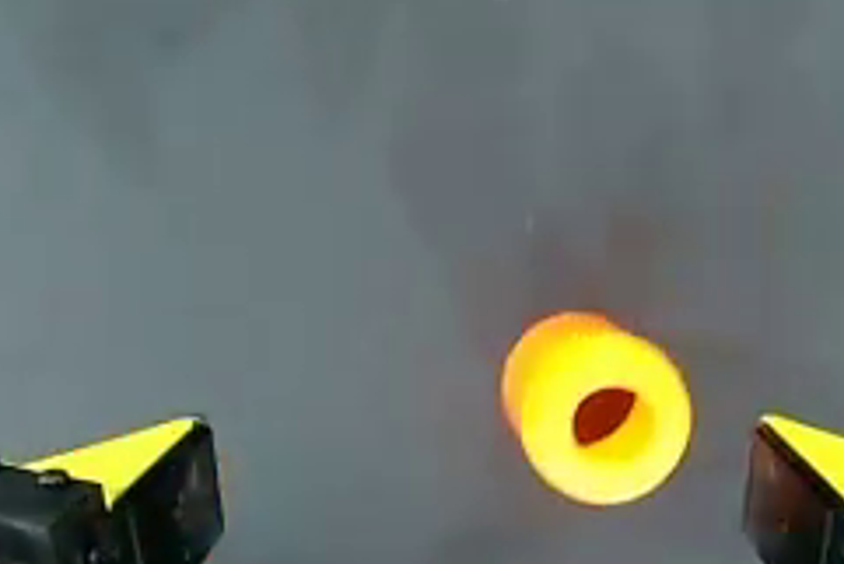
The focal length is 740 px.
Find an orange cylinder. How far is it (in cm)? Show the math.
Position in the image: (593, 397)
Endpoints: (534, 467), (652, 348)
Span in pixels = √((652 − 534)² + (467 − 348)²) = 168 px
Actual span ≈ 2.8 cm
Depth = focal length × actual span ÷ span in pixels = 740 × 2.8 ÷ 168 = 12.3 cm
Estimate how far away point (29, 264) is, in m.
0.162
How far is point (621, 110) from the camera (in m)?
0.168
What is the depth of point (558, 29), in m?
0.171
